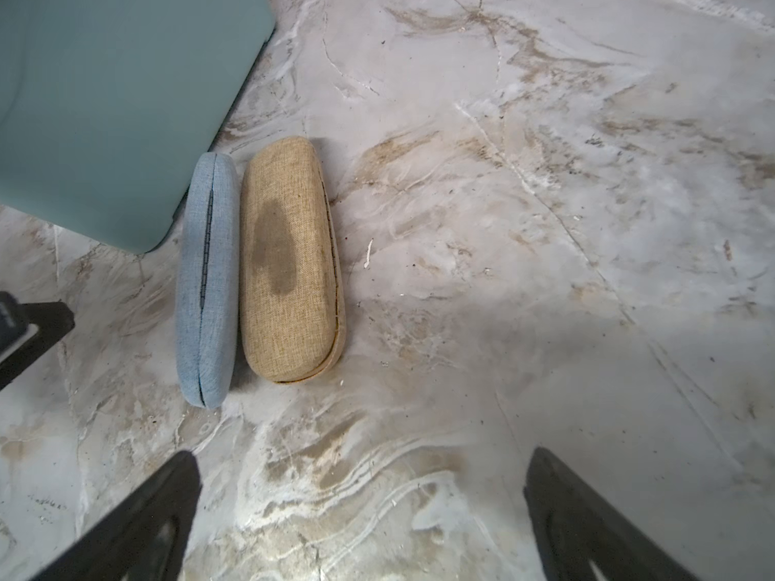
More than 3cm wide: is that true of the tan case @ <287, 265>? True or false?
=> true
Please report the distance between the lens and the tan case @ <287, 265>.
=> roughly 20cm
